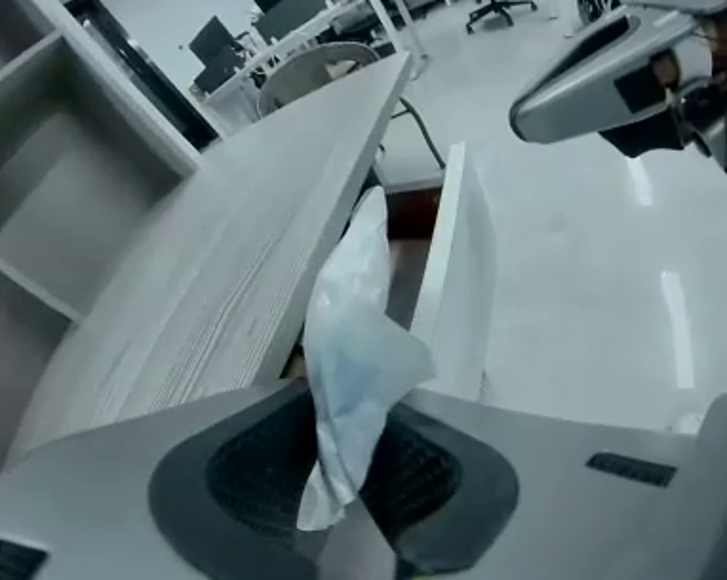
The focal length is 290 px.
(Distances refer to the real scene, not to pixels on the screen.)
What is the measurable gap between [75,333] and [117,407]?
0.249 meters

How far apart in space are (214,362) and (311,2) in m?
2.467

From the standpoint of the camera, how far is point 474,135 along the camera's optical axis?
1249mm

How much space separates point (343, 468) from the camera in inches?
3.76

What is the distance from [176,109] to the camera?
2.469 metres

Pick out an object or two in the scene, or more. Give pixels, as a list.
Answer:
- wad (358,328)
- open desk drawer (463,246)

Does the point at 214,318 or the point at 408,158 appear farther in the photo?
the point at 408,158

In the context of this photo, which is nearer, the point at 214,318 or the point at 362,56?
the point at 214,318

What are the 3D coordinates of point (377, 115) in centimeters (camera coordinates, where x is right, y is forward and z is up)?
(1.0, 15.3, 10.4)

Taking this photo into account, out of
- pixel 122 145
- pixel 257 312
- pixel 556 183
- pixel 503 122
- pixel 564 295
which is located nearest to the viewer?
pixel 257 312

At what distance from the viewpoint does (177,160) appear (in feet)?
1.130

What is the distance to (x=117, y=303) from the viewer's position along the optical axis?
220 mm

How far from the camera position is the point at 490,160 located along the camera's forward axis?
1.127 meters

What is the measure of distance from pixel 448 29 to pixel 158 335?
3.604 meters

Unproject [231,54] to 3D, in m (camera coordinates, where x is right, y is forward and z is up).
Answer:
(-1.196, 1.932, 2.132)

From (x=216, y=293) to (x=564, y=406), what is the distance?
2.645ft

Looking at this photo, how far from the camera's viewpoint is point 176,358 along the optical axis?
12.1 centimetres

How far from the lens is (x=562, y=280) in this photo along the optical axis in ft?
2.535
